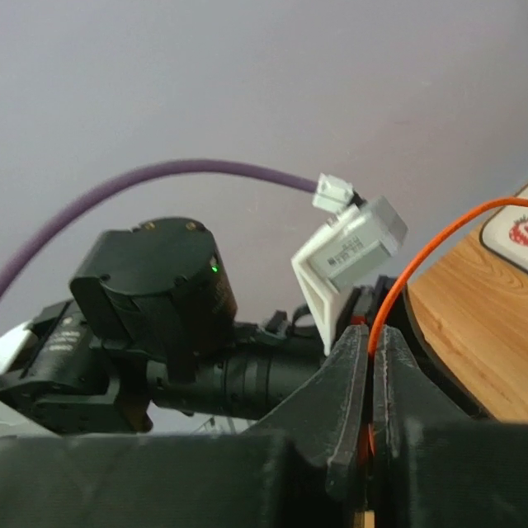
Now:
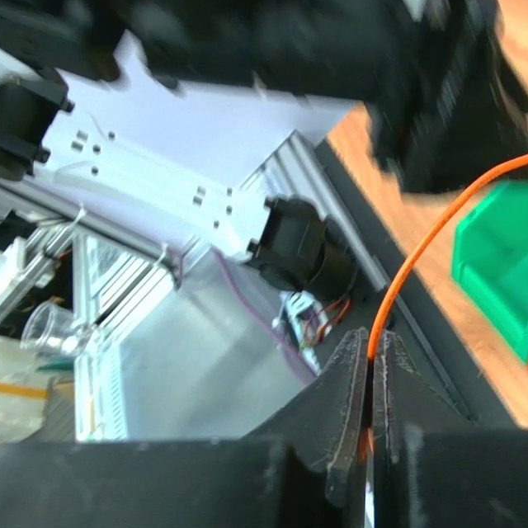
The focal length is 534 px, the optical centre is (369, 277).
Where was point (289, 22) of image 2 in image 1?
hidden
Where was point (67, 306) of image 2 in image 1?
out of view
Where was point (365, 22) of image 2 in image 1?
hidden
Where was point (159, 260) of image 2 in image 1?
hidden
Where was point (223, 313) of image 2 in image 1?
out of view
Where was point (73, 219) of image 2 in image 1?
hidden
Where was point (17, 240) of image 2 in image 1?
out of view
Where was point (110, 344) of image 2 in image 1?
out of view
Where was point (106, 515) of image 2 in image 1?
on the gripper
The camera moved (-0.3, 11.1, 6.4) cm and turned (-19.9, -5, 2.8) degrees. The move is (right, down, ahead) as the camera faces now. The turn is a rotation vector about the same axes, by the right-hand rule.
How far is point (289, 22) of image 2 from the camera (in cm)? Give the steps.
Same point in image 1: hidden, so can't triangulate
Depth: about 21.8 cm
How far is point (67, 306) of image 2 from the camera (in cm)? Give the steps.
Same point in image 1: out of view, so can't triangulate
Depth: about 123.7 cm
